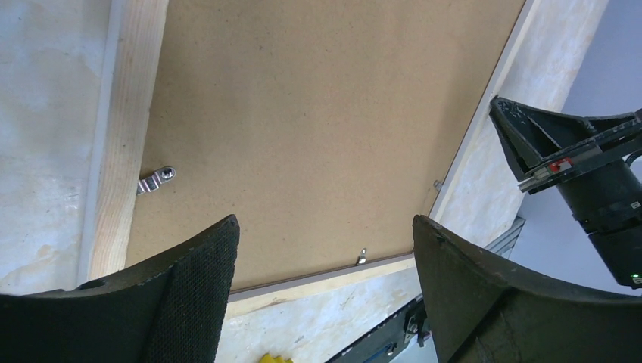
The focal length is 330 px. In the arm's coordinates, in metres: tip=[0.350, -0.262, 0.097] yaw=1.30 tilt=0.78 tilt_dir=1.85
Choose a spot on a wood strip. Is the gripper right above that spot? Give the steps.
Wood strip: at (137, 15)
Spot straight below the gripper: (246, 167)
Gap right in the image ≈ -0.042 m
Gap up in the image ≈ 0.085 m
Image right, in the arm's axes = (cos(yaw), sin(yaw)) = (cos(1.30), sin(1.30)) = (0.267, 0.964)
Image up, in the arm's axes = (-sin(yaw), cos(yaw)) = (-0.964, 0.267)
Move = gap right × image right + gap up × image up = -0.042 × (0.267, 0.964) + 0.085 × (-0.964, 0.267) = (-0.093, -0.018) m
Goal = tip + move = (0.350, -0.262) + (-0.093, -0.018) = (0.257, -0.280) m
Distance to move = √((-0.093)² + (-0.018)²) = 0.095 m
Lined up (within 0.02 m)? 0.095 ≥ 0.02, so no
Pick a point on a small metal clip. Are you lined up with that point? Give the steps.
Small metal clip: at (150, 183)
Spot straight below the gripper: (246, 167)
Gap right in the image ≈ -0.054 m
Gap up in the image ≈ 0.007 m (measured in the arm's xy plane; from this camera angle, the point appears below the landing spot)
Image right, in the arm's axes = (cos(yaw), sin(yaw)) = (cos(1.30), sin(1.30)) = (0.267, 0.964)
Image up, in the arm's axes = (-sin(yaw), cos(yaw)) = (-0.964, 0.267)
Move = gap right × image right + gap up × image up = -0.054 × (0.267, 0.964) + 0.007 × (-0.964, 0.267) = (-0.021, -0.050) m
Goal = tip + move = (0.350, -0.262) + (-0.021, -0.050) = (0.329, -0.312) m
Distance to move = √((-0.021)² + (-0.050)²) = 0.054 m
Lined up (within 0.02 m)? 0.054 ≥ 0.02, so no
